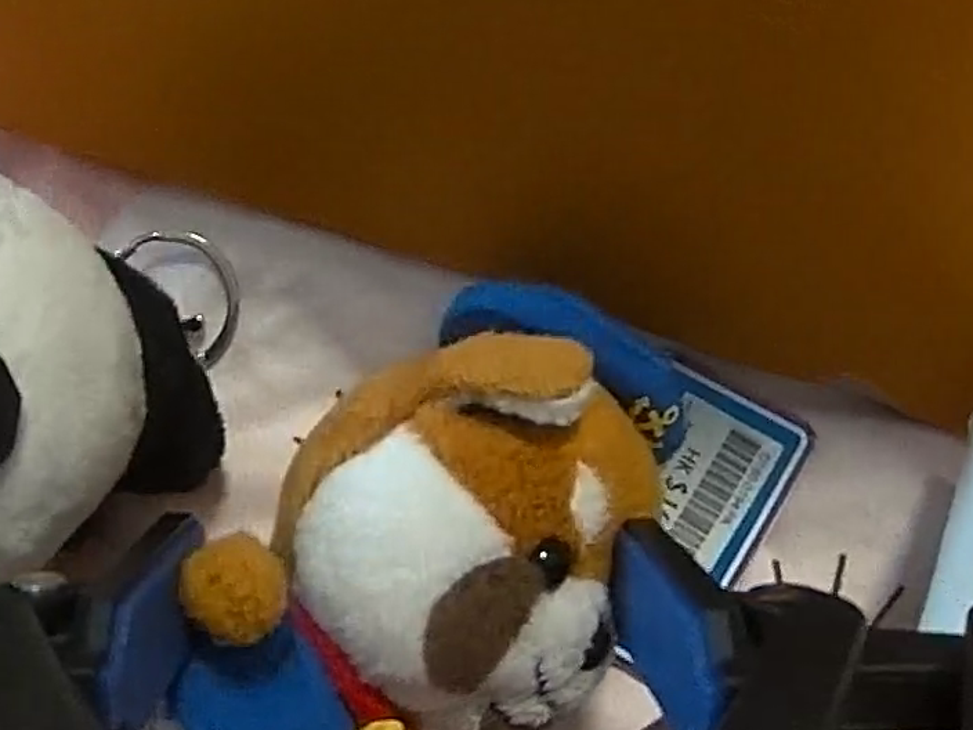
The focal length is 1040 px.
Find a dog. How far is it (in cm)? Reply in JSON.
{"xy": [473, 596], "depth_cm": 12.6}
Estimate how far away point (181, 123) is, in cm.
19.9
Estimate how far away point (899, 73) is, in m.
0.140
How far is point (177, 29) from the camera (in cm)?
18.1
